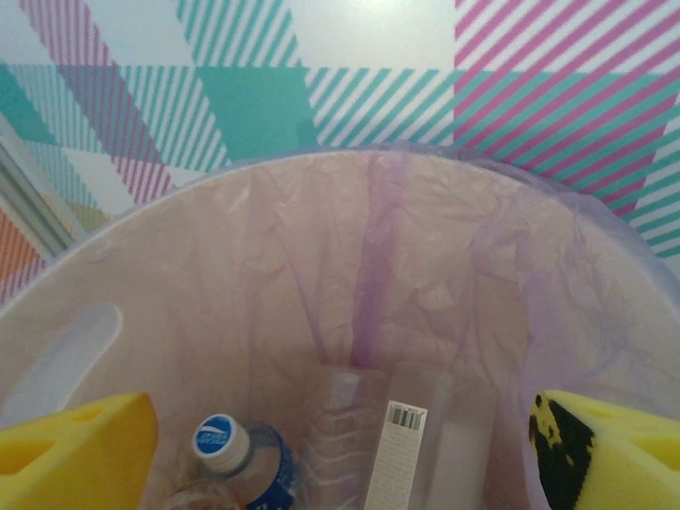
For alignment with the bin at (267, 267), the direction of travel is left.
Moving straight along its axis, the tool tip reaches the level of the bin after 7.1 in.
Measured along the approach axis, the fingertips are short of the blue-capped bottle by 4.3 in.
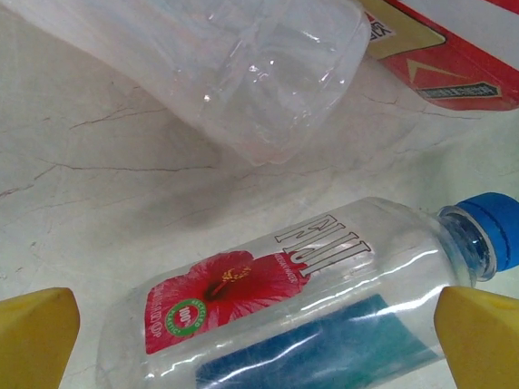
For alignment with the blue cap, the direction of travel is right.
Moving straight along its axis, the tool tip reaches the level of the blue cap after 1.6 in.
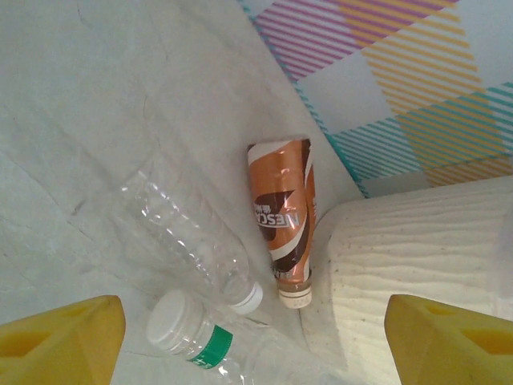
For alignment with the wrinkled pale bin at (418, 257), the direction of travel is right.
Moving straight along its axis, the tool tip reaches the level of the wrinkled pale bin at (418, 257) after 5.2 in.
